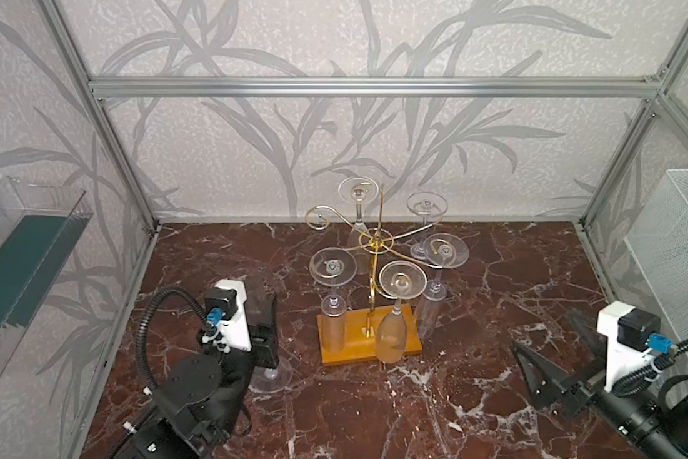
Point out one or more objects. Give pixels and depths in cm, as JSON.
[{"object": "right front clear wine glass", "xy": [443, 251], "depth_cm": 72.0}, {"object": "back right clear wine glass", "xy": [423, 205], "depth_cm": 80.1}, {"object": "aluminium frame crossbar", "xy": [99, 87], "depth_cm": 95.3}, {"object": "gold wire glass rack", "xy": [376, 242], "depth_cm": 76.0}, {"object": "back centre clear wine glass", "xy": [360, 190], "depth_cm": 81.2}, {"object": "front amber wine glass", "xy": [401, 280], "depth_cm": 68.9}]
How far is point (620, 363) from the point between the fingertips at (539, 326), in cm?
11.2
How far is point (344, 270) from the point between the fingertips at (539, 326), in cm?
28.4
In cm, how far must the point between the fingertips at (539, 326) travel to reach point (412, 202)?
31.9
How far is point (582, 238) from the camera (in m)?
1.226
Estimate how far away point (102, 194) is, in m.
1.061
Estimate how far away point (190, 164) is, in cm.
113.9
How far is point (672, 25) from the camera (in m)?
0.893
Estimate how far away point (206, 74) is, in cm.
96.7
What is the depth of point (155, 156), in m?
1.124
